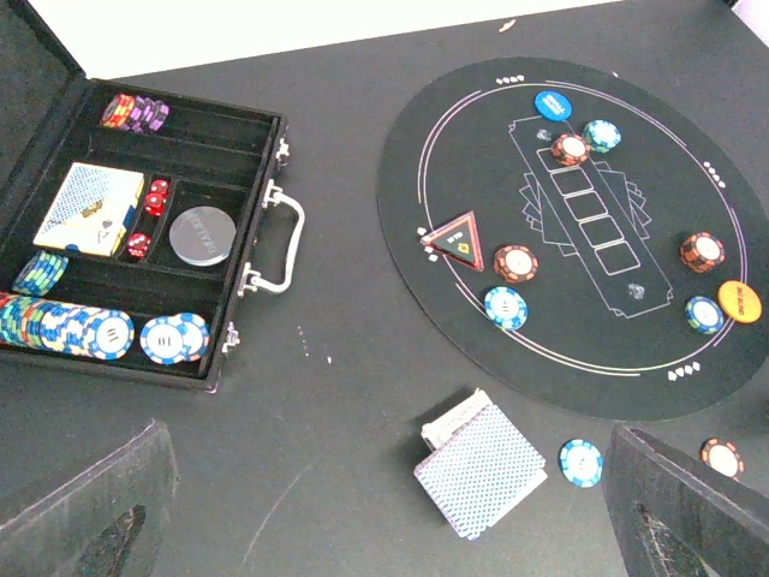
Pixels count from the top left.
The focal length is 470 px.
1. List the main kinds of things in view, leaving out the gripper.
Open case, poker chips, playing cards, dice, round mat, silver disc, triangular piece
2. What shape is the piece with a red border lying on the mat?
It is a triangle.
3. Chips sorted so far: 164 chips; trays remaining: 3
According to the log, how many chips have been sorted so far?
164 chips
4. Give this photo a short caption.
Poker set laid out on a dark surface
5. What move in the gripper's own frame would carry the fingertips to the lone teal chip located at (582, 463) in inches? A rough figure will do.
7 inches to the right; 10 inches down; 9 inches forward
